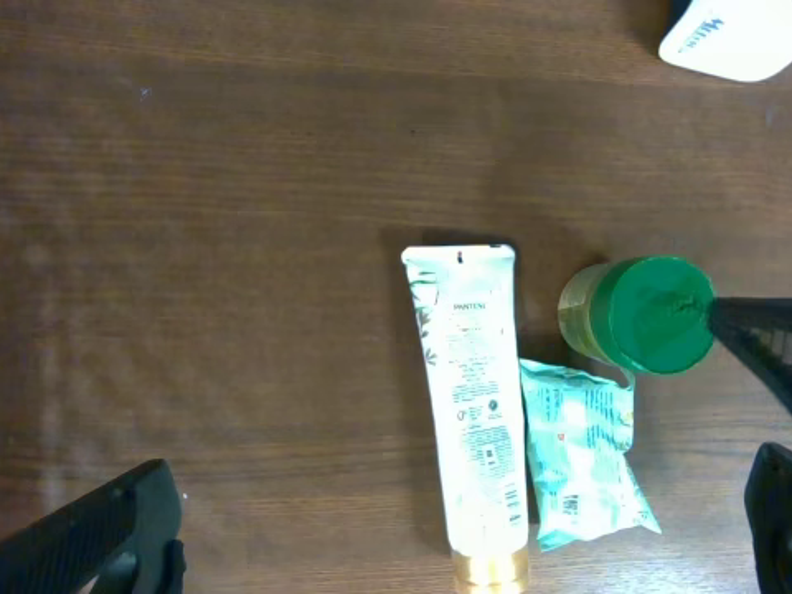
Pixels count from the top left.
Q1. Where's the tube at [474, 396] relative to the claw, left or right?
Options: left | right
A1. right

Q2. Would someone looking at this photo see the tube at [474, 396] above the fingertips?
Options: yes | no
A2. yes

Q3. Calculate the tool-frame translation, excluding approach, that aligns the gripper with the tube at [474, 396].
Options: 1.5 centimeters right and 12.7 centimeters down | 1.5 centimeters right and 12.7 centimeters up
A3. 1.5 centimeters right and 12.7 centimeters down

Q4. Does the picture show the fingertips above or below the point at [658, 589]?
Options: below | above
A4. above

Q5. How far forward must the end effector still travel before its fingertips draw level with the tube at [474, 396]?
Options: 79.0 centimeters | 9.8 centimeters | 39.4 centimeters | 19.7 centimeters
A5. 19.7 centimeters

